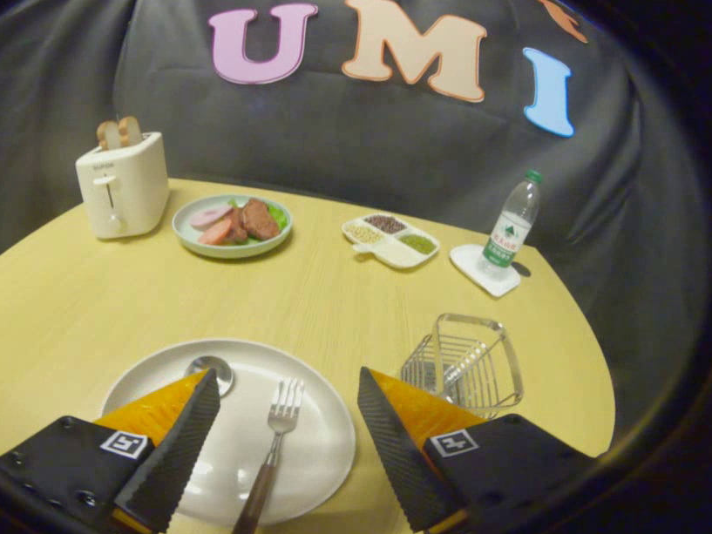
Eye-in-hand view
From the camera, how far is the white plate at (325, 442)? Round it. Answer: 20 centimeters
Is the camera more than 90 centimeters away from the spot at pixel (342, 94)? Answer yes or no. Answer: No
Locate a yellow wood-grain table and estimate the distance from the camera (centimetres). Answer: (290, 303), 35 centimeters
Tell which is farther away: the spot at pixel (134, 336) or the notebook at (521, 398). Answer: This photo doesn't show any notebook.
